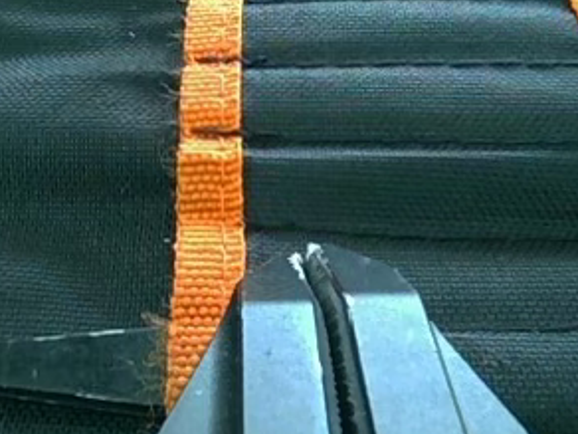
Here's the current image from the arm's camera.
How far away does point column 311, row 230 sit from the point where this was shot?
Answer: About 12.3 cm.
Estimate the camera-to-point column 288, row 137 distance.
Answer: Approximately 13.1 cm.
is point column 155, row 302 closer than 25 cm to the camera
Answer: yes
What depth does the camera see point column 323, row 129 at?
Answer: The camera is 13.2 cm from point column 323, row 129.
